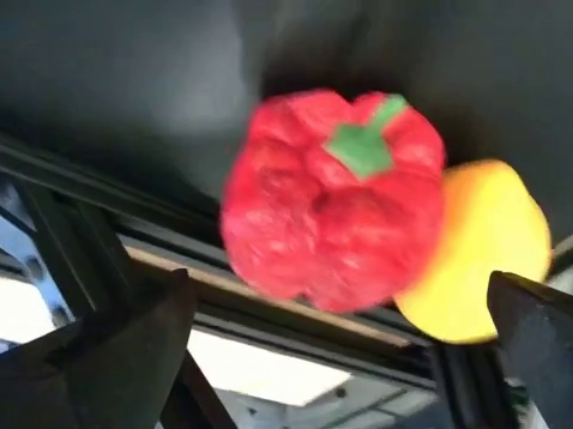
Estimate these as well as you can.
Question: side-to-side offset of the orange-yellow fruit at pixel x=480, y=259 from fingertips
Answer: Taken left-right from the claw, the orange-yellow fruit at pixel x=480, y=259 is located 4.9 cm right.

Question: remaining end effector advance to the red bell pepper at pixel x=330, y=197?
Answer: Along the tool axis, the red bell pepper at pixel x=330, y=197 sits beyond the tool tip by 0.9 cm.

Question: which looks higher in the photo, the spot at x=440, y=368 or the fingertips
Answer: In the photo, the fingertips appear higher than the spot at x=440, y=368.

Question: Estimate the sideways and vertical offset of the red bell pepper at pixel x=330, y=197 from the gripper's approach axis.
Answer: In the end effector's frame, pointing the fingers straight at the red bell pepper at pixel x=330, y=197 calls for a shift of 0.4 cm left and 2.4 cm up.

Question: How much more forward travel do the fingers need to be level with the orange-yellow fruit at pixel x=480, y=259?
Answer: Along the gripper's pointing direction, the orange-yellow fruit at pixel x=480, y=259 lies ahead of the fingertips by 2.5 cm.

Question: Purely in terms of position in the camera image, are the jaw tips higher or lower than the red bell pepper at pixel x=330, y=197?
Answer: In the camera image, the jaw tips appear lower than the red bell pepper at pixel x=330, y=197.

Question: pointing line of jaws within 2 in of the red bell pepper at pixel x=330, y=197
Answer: Yes

